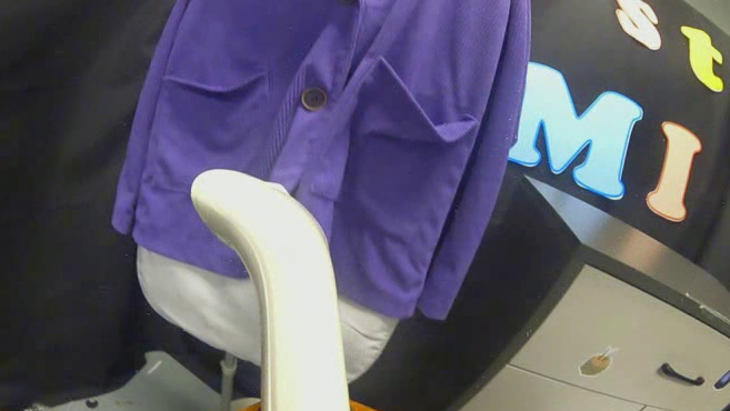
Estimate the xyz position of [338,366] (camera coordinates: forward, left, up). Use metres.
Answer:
(0.113, 0.008, -0.062)

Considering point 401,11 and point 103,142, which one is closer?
point 401,11

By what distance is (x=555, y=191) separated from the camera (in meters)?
0.495

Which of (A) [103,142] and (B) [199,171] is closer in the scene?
(B) [199,171]

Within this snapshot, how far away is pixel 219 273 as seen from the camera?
34.9 centimetres

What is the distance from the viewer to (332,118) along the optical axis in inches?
11.58

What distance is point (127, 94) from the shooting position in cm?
72.6

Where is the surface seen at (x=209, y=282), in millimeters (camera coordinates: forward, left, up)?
(355, 165, -93)

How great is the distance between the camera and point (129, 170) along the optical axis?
0.356m

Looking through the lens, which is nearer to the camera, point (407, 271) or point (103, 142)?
point (407, 271)

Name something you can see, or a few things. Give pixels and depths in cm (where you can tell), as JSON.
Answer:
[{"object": "grey drawer cabinet", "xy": [617, 370]}, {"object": "purple button-up jacket", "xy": [339, 92], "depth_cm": 29.3}, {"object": "cream-white garment steamer", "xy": [289, 337], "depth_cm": 11.4}, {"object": "white garment", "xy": [239, 309], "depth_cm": 35.5}]

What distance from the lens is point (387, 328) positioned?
338 mm

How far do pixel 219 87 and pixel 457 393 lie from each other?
0.479 m

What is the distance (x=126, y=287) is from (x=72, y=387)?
47.6cm

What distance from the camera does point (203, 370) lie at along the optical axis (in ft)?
3.440

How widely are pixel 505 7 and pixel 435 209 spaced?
9.45 inches

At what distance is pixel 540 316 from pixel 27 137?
98.8 centimetres

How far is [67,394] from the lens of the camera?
2.391 ft
